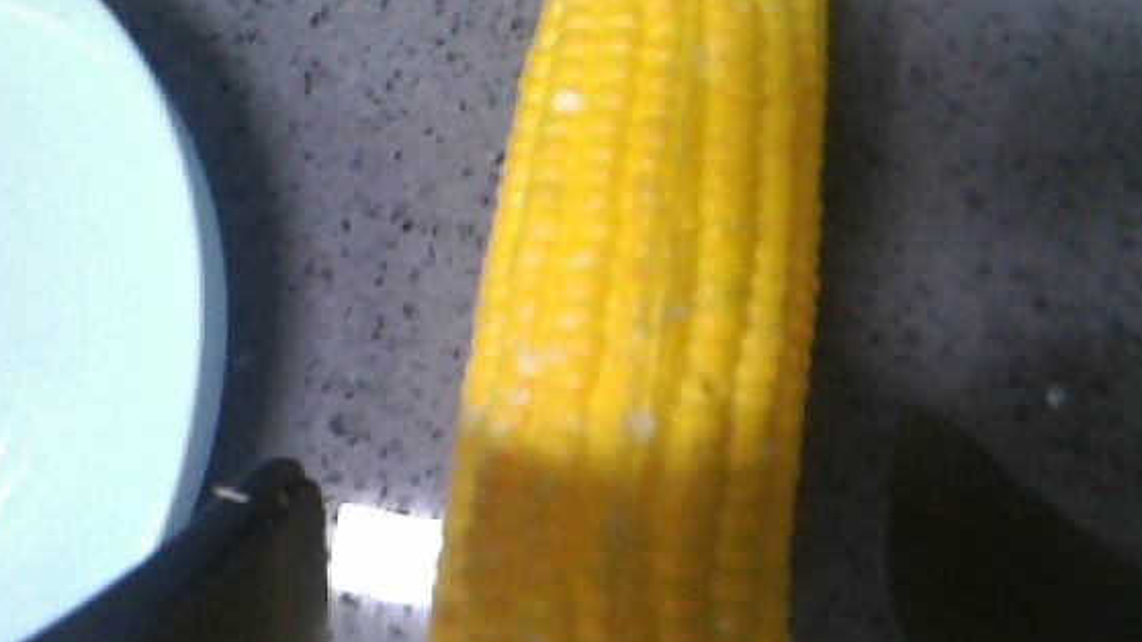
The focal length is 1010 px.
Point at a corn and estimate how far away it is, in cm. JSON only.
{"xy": [610, 610], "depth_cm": 12.3}
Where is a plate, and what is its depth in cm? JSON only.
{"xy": [82, 258], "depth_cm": 20.6}
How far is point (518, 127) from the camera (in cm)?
14.8
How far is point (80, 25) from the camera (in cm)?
19.7
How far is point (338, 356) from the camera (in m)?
0.19
